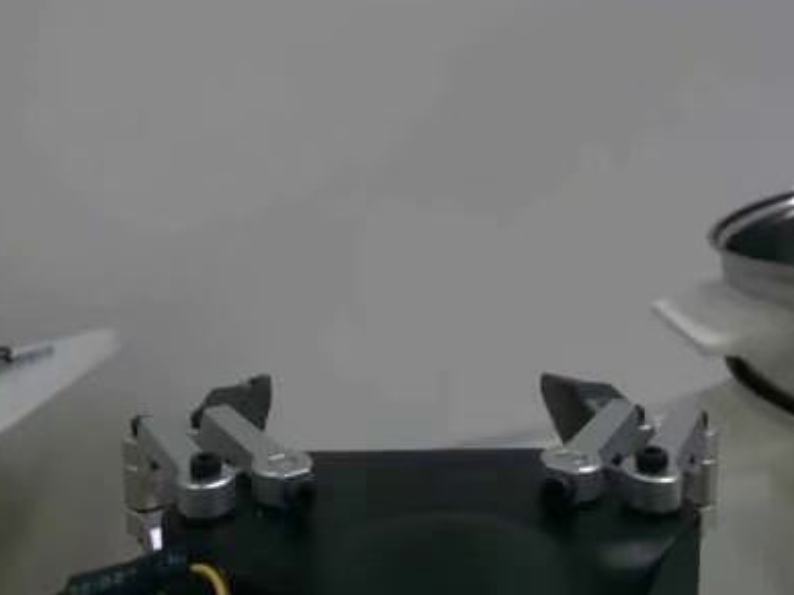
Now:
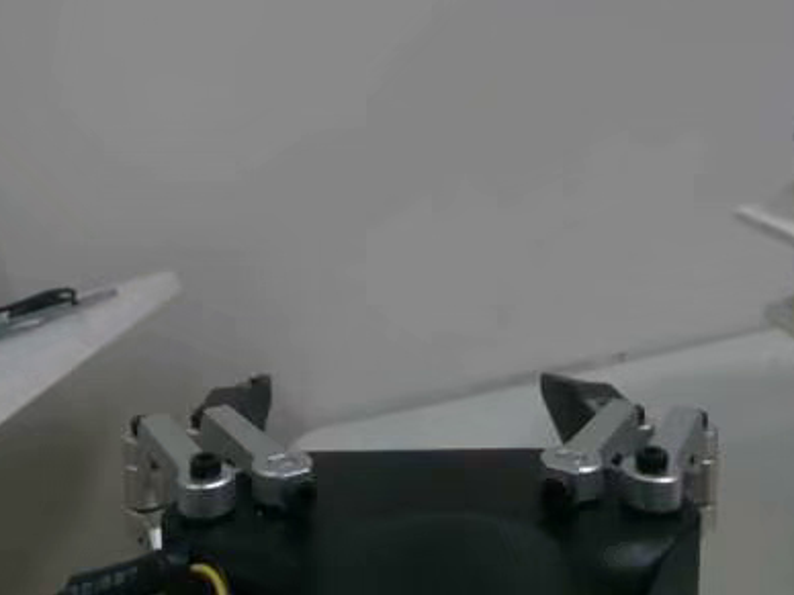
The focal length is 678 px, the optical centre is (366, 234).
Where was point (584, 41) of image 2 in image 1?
[529, 120]
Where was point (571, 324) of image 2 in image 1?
[513, 393]
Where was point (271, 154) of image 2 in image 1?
[221, 214]
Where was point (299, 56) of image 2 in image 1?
[253, 120]
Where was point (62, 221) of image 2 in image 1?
[7, 272]
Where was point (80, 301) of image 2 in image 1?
[15, 359]
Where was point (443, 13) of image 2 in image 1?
[394, 86]
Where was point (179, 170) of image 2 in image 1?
[128, 226]
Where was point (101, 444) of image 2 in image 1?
[34, 501]
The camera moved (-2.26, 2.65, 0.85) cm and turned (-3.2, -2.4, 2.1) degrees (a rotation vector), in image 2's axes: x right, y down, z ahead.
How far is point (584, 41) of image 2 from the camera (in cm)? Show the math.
Same point in image 1: (529, 120)
Lens distortion: small
Without the rotation = (529, 120) rotated by (3.2, 2.4, -2.1) degrees = (556, 73)
Parallax in y = 73 − 41 = 32 px
Pixels from centre = 73 − 234 = -161 px
Depth = (focal length × move down − pixels from centre × move ahead) / parallax = (678 × 2.65 − (-161) × 0.85) / 32 = (1796.7 − (-136.85)) / 32 = 1933.55 / 32 = 60.4 cm
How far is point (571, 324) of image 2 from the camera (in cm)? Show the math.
Same point in image 1: (513, 393)
Lens distortion: small
Without the rotation = (513, 393) rotated by (3.2, 2.4, -2.1) degrees = (546, 349)
Parallax in x = 546 − 571 = -25 px
Pixels from centre = 546 − 366 = 180 px
Depth = (focal length × move right − pixels from centre × move ahead) / parallax = (678 × (-2.26) − 180 × 0.85) / (-25) = (-1532.28 − 153) / (-25) = -1685.28 / (-25) = 67.4 cm
